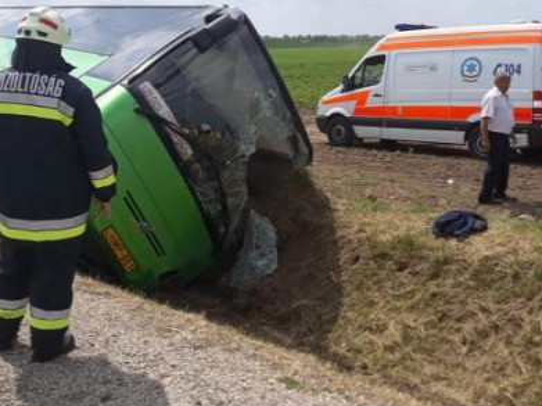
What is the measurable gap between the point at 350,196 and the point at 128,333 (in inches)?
169

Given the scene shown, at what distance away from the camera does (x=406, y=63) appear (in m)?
14.5

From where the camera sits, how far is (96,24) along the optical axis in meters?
8.28

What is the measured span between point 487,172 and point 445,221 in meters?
2.39

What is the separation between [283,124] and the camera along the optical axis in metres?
7.62

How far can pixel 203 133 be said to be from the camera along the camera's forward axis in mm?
6701

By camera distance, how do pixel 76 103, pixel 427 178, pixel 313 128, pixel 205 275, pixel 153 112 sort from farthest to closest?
1. pixel 313 128
2. pixel 427 178
3. pixel 205 275
4. pixel 153 112
5. pixel 76 103

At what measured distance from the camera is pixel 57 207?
14.3 ft

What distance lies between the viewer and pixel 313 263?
24.6 feet

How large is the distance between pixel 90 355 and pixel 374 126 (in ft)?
36.9

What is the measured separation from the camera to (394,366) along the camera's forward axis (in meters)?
6.20

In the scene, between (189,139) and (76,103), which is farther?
(189,139)

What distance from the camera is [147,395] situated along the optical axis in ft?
13.6

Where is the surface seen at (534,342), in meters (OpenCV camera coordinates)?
(1.91, 1.02, 5.84)

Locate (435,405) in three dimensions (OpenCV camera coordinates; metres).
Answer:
(1.09, 1.34, 5.35)

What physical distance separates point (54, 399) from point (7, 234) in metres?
0.95

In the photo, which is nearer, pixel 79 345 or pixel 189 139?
pixel 79 345

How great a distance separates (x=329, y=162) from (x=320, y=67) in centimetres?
3858

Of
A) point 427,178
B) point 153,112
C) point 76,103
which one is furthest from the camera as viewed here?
point 427,178

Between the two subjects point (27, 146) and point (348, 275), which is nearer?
point (27, 146)

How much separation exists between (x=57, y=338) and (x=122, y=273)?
2.13 metres

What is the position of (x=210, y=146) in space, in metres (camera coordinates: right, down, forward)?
(-0.50, -0.47, 6.70)

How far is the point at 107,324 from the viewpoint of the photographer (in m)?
5.18
